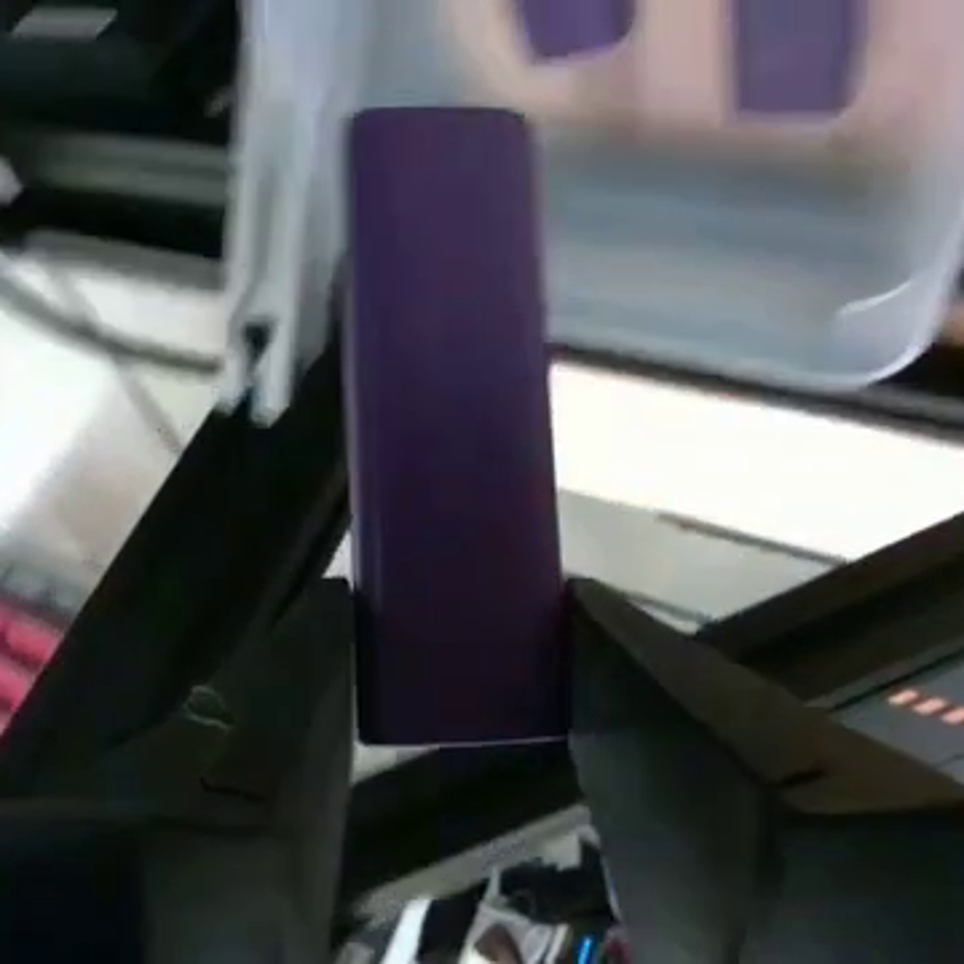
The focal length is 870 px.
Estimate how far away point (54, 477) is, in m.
3.699
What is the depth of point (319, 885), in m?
0.082
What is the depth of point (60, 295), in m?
0.419
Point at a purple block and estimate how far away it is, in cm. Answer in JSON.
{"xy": [451, 416], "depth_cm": 10.4}
